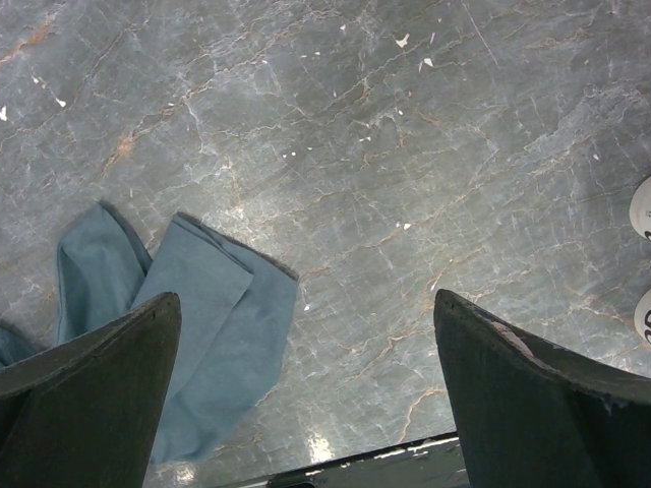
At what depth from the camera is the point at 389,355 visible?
1.313 ft

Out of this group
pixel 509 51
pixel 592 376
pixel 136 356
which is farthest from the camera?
pixel 509 51

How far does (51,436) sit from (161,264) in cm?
28.8

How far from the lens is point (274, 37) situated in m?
0.330

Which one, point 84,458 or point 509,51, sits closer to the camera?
point 84,458

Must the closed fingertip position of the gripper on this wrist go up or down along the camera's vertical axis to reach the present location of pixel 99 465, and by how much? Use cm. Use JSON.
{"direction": "down", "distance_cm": 2.8}

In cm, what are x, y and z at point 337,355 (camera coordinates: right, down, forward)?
(1.0, 10.1, 39.8)

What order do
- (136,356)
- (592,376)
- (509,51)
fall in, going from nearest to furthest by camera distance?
(592,376)
(136,356)
(509,51)

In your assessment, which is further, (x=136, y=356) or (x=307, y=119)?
(x=307, y=119)

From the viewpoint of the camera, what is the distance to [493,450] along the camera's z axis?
10.3 cm

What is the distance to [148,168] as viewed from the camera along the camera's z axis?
13.79 inches

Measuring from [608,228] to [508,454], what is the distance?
1.155 feet

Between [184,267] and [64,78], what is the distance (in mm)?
172

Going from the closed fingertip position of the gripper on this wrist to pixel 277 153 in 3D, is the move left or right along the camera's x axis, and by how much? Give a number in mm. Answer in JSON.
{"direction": "left", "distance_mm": 32}

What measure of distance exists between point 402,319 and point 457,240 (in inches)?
3.31

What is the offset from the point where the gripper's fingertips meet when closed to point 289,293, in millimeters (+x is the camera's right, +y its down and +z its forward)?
(-24, 23, 223)

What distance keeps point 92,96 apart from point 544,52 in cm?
35.2

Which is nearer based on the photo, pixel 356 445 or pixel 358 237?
pixel 358 237

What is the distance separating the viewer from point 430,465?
43.0 centimetres

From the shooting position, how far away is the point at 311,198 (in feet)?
1.188

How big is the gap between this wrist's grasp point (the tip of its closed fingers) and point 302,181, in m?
0.221

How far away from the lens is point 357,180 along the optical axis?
36.0cm

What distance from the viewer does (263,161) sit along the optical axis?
35.3 cm

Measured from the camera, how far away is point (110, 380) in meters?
0.095

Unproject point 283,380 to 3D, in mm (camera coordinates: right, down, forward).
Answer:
(-39, 126, 403)

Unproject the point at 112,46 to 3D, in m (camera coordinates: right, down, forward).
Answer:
(-0.162, -0.150, 0.327)

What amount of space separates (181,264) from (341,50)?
0.686ft
